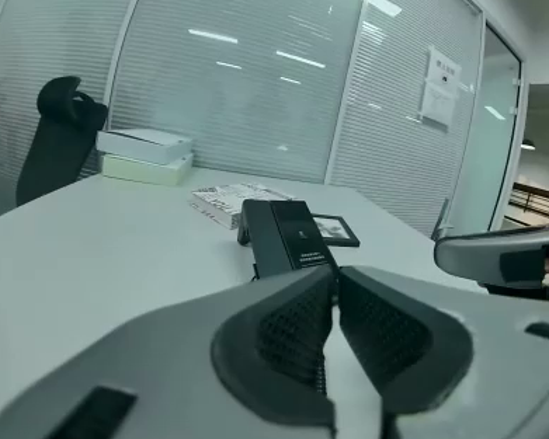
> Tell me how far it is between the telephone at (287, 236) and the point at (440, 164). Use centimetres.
137
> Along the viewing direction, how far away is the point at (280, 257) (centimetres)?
30
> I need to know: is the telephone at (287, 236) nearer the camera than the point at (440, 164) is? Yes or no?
Yes.
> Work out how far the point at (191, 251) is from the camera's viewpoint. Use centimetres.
38
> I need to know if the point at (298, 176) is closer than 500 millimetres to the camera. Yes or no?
No.
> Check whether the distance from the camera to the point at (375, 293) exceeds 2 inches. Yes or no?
Yes.
